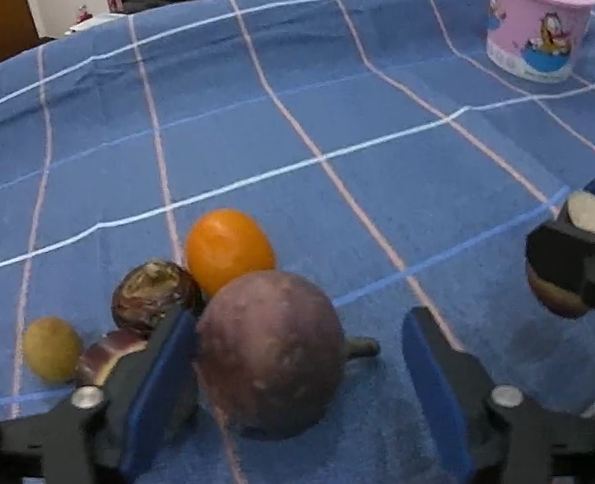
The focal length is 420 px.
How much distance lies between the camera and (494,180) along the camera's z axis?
203mm

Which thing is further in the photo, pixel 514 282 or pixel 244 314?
pixel 514 282

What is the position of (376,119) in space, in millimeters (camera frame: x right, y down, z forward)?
(52, -79, 258)

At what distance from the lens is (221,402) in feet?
0.38

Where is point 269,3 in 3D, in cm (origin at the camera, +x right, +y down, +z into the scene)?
(-2.4, -20.3, 31.1)

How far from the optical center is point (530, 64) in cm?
28.1

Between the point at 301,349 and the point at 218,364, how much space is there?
2.4 cm

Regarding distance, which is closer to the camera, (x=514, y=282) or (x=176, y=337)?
(x=176, y=337)

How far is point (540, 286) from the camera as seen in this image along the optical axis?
4.44 inches

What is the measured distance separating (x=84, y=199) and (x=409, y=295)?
0.639 ft

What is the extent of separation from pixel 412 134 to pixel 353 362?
15.3cm

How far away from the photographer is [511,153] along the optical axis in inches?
8.43

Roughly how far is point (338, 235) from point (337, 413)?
0.09 meters

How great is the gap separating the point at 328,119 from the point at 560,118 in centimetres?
17.2

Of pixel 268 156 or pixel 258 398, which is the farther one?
pixel 268 156

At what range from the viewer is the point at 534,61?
0.911 ft

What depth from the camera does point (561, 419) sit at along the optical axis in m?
0.07

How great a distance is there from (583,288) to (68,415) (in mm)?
121

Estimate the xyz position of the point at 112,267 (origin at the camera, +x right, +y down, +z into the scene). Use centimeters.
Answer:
(-9.2, 1.4, 19.2)

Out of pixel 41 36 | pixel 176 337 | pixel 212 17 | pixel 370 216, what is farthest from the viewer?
pixel 41 36

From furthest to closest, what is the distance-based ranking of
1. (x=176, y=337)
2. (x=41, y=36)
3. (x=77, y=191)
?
(x=41, y=36)
(x=77, y=191)
(x=176, y=337)

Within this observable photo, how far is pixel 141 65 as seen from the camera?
11.61 inches

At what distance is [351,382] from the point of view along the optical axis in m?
0.14
